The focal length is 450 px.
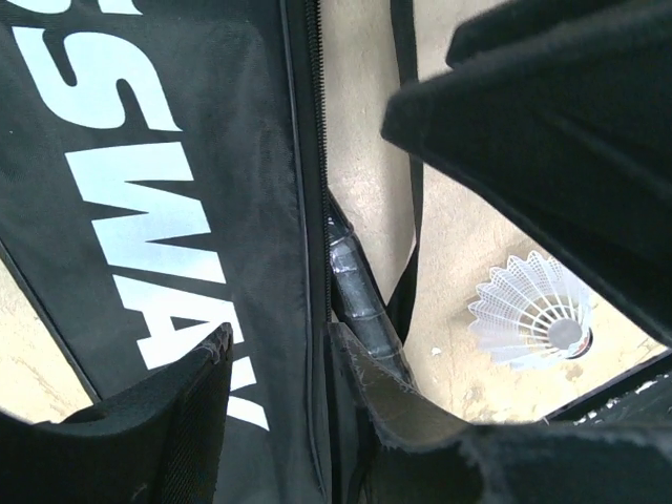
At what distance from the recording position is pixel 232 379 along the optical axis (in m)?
0.227

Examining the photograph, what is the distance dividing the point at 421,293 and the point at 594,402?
16.9cm

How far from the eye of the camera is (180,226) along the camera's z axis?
0.197 metres

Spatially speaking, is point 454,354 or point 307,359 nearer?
point 307,359

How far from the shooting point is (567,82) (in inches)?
3.28

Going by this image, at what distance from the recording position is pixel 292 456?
24.4 centimetres

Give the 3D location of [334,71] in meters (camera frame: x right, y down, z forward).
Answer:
(-0.001, -0.081, 0.203)

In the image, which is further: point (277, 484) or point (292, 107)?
point (277, 484)

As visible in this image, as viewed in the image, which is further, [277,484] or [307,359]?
[277,484]

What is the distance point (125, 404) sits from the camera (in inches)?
3.10

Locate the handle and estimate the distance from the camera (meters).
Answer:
(364, 307), 0.219 meters

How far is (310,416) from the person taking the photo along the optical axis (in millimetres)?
235

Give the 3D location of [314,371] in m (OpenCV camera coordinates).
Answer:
(-0.011, 0.060, 0.225)

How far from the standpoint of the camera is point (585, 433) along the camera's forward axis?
36 millimetres

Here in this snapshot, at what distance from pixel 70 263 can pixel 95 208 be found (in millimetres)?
28

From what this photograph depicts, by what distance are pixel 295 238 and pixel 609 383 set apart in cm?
25.7

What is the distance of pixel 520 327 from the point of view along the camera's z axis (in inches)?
11.09

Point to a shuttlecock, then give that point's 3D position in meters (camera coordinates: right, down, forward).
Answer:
[530, 311], at (0.118, 0.036, 0.279)

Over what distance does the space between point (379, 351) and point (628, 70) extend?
0.174 m
